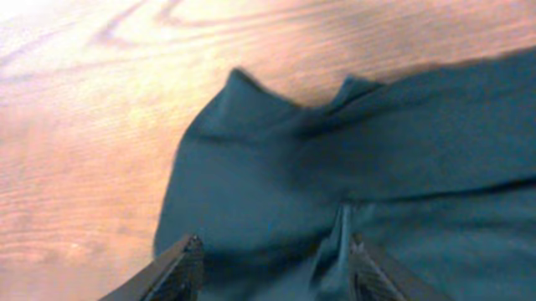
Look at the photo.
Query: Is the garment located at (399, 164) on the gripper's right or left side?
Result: For the garment located at (399, 164), it's right.
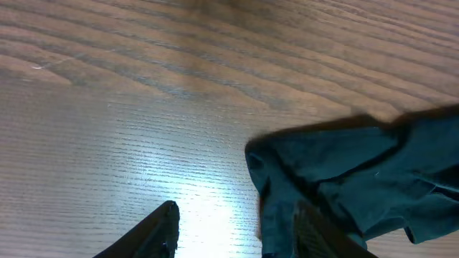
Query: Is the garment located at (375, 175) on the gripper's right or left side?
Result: For the garment located at (375, 175), it's right.
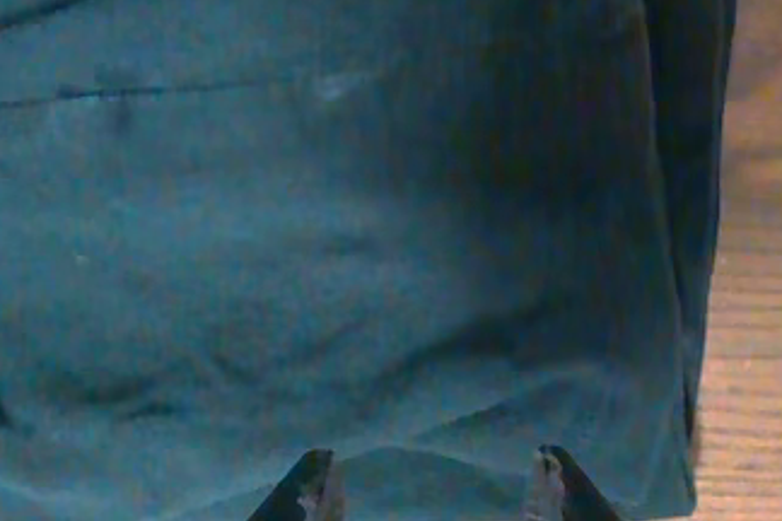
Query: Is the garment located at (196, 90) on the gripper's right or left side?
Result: For the garment located at (196, 90), it's left.
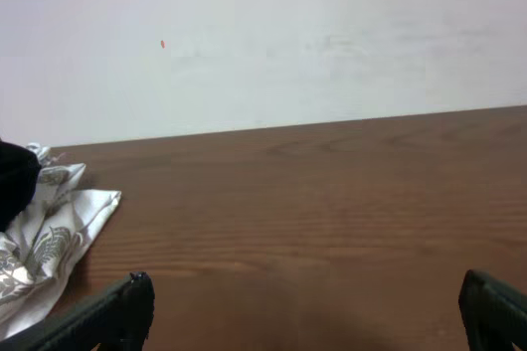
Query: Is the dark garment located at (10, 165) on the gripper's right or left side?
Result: For the dark garment located at (10, 165), it's left.
